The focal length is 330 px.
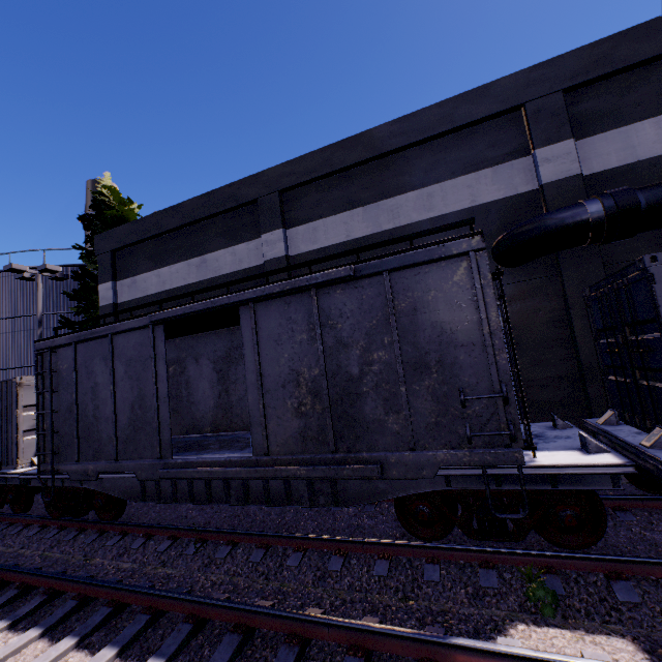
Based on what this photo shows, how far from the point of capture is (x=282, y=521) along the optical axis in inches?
287

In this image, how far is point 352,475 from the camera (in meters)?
5.34

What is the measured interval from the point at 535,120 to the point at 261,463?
1139 cm

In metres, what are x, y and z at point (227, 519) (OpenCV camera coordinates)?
(-2.44, 4.44, 7.78)

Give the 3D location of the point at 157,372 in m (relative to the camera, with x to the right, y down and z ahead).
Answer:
(-3.80, 0.92, 7.27)

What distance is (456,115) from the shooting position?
10055 mm

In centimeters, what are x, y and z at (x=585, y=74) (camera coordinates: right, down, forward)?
(685, -688, 889)

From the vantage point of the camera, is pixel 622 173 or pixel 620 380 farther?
pixel 622 173

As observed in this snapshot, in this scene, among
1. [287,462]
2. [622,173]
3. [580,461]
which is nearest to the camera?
[580,461]

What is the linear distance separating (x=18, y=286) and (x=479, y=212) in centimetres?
2608

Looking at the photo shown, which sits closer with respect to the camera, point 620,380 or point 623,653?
point 623,653

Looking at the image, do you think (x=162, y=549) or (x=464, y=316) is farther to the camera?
(x=162, y=549)

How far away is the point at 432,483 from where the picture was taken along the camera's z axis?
520 centimetres

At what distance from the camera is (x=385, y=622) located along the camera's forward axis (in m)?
4.14

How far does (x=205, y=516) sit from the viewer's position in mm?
8133

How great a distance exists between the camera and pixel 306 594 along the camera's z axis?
16.3 feet

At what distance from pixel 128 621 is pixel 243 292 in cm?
529

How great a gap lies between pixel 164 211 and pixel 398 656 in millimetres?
15841

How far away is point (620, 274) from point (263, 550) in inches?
306

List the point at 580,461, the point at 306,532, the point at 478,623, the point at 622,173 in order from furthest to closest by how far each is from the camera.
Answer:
the point at 622,173 → the point at 306,532 → the point at 580,461 → the point at 478,623

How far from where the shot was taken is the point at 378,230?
11.0 meters

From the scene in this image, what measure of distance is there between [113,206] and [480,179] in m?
20.5

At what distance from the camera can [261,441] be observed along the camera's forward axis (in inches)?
244
